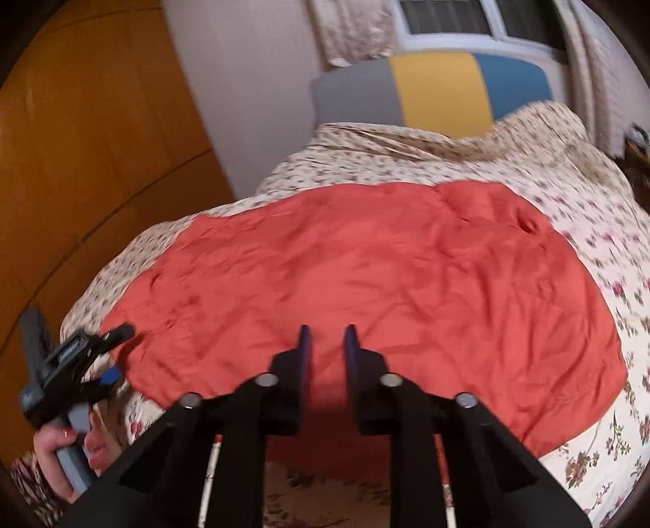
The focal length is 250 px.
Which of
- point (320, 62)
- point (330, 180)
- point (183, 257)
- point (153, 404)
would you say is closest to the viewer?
point (153, 404)

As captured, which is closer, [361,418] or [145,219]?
[361,418]

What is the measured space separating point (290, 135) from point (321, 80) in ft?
1.727

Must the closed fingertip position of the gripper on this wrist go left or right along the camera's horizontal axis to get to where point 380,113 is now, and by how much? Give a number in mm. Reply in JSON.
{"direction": "right", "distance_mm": 228}

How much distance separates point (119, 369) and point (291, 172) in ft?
2.324

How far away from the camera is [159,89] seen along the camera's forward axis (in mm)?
1023

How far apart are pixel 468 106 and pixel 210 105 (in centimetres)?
160.7

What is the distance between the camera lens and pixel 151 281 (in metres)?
0.271

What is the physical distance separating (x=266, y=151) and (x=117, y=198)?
0.994 metres

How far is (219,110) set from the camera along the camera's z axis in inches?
53.63

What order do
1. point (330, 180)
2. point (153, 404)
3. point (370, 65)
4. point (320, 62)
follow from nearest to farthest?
point (153, 404)
point (330, 180)
point (370, 65)
point (320, 62)

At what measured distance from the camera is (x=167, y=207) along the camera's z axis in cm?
126.4

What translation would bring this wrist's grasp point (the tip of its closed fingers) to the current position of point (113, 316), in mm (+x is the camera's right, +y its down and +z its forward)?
(-278, 20, 109)

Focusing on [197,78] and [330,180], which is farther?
[197,78]

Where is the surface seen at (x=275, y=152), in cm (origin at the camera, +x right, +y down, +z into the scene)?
(-32.5, -79.3, 148.9)

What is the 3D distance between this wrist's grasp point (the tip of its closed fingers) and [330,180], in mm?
646

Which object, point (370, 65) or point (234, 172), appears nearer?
point (370, 65)

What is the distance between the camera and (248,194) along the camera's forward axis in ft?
5.883

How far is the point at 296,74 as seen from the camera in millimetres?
1088

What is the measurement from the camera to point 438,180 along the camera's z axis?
1.329ft

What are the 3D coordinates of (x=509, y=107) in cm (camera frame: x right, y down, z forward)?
(76.3, -68.6, 64.5)

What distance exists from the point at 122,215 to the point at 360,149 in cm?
124.7

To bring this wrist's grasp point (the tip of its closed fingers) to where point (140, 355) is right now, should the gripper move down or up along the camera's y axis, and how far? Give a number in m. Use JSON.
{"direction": "down", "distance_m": 0.046}

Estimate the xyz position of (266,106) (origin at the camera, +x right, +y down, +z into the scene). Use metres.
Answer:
(-0.367, -1.036, 1.281)

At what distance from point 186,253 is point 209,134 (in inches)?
67.74

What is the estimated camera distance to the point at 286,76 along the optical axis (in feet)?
3.654

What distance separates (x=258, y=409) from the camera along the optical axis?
64 millimetres
